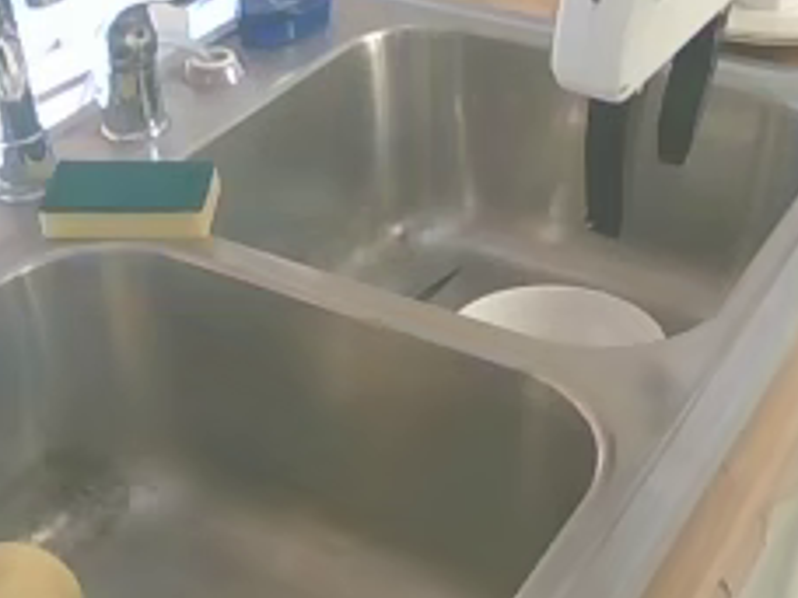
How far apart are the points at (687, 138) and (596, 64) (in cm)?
17.2
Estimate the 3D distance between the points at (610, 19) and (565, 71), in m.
0.034
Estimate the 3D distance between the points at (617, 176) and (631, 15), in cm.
11.2
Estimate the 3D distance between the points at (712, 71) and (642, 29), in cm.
14.8
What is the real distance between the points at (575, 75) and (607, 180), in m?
0.091
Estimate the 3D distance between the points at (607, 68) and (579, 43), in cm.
1.6
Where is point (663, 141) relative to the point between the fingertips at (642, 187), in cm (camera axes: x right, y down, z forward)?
1.7, -2.7, 2.7
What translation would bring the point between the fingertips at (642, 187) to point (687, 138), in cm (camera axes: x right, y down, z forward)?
2.8, -2.8, 1.7
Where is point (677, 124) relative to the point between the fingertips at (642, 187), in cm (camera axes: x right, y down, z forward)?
2.2, -3.6, 1.7
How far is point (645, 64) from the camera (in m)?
0.623
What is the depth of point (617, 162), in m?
0.675
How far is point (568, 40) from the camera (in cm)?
60.5
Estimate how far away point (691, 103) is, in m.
0.745
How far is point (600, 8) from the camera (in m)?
0.591
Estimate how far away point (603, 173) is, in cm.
68.4
